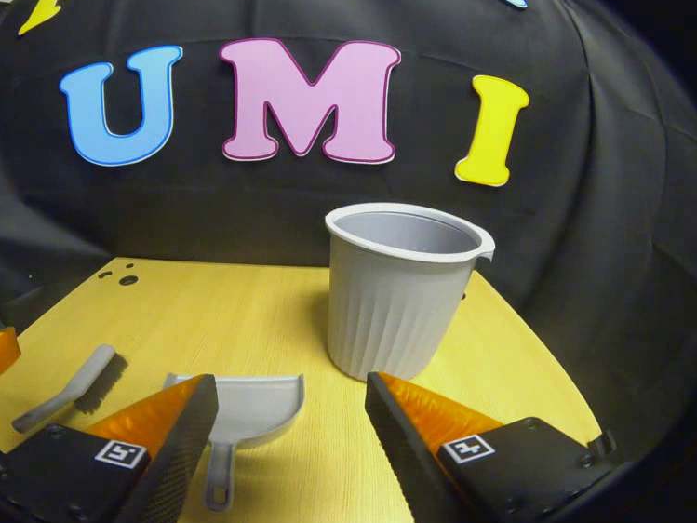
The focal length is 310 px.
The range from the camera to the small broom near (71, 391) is 21.5 cm.
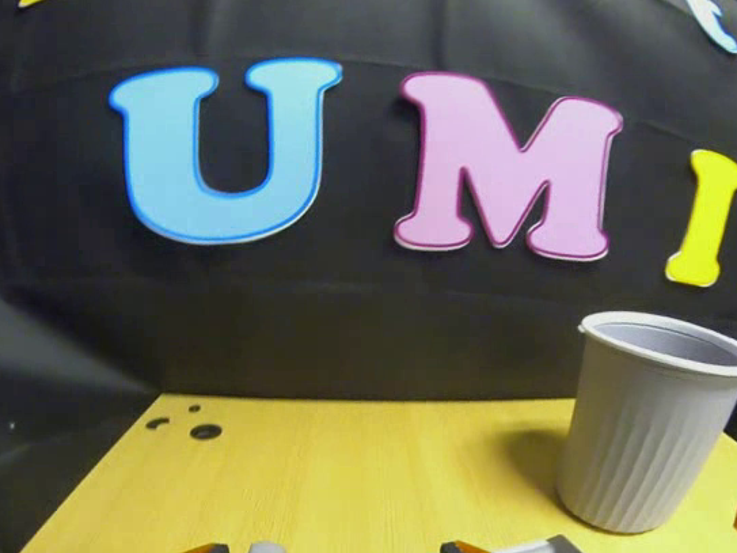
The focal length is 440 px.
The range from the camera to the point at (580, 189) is 53.9 cm.
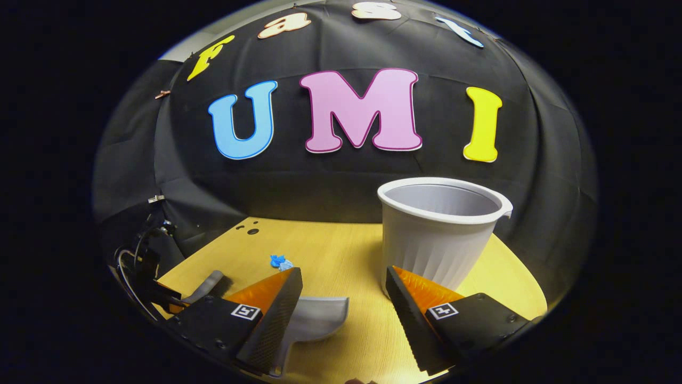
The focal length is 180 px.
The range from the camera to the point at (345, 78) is 38.6 cm.
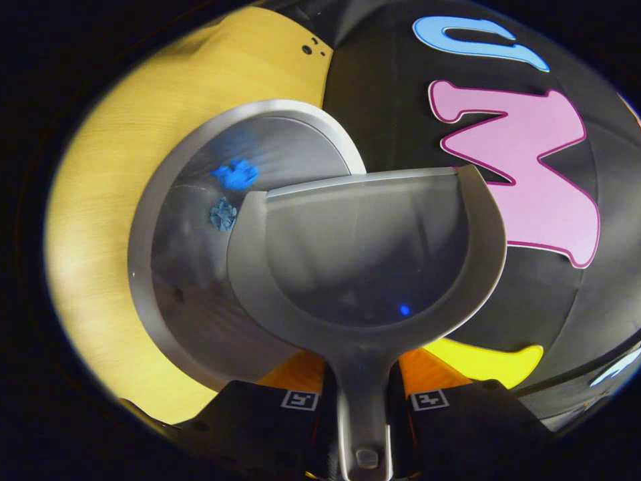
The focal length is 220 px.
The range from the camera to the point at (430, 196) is 14.2 cm.
